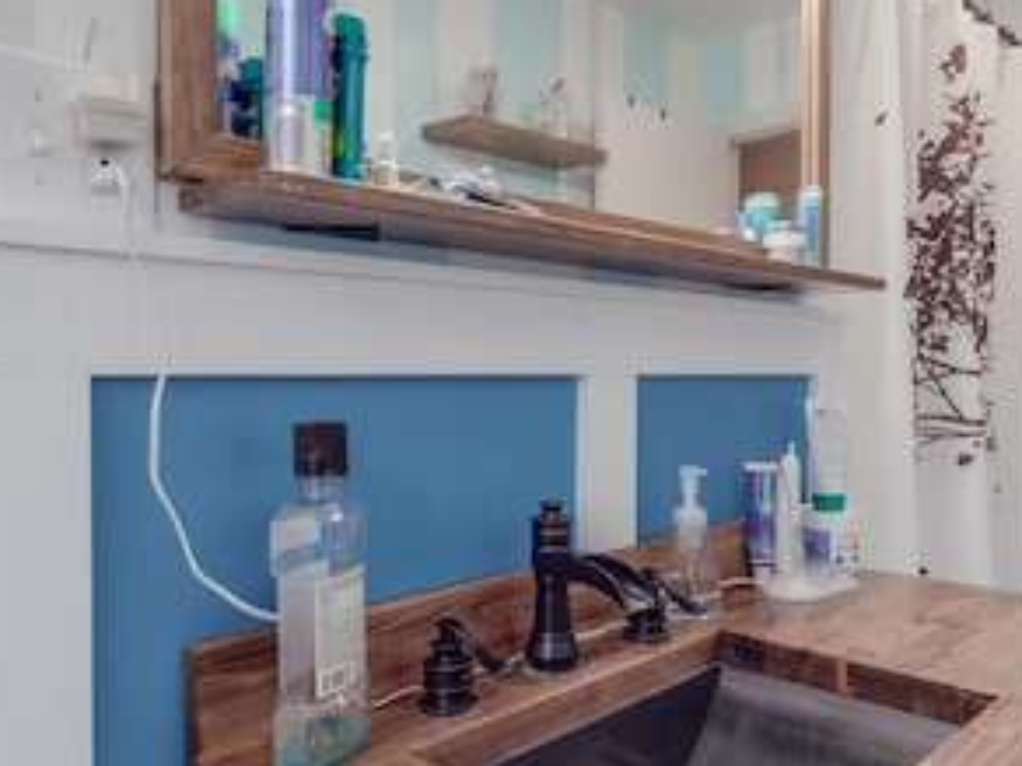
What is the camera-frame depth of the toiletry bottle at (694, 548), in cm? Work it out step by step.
Edge pixels: (681, 465), (702, 614)
Real size across the view ≈ 18.2 cm
Apparent size = √((702 - 681)² + (614 - 465)²) = 150 px
Focal length ≈ 840 px
Depth = focal length · real size / apparent size = 840 · 18.2 / 150 = 101.9 cm
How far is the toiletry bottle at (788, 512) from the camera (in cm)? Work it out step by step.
Edge pixels: (793, 444), (788, 582)
Real size across the view ≈ 18.2 cm
Apparent size = √((793 - 788)² + (582 - 444)²) = 138 px
Depth = focal length · real size / apparent size = 840 · 18.2 / 138 = 110.8 cm
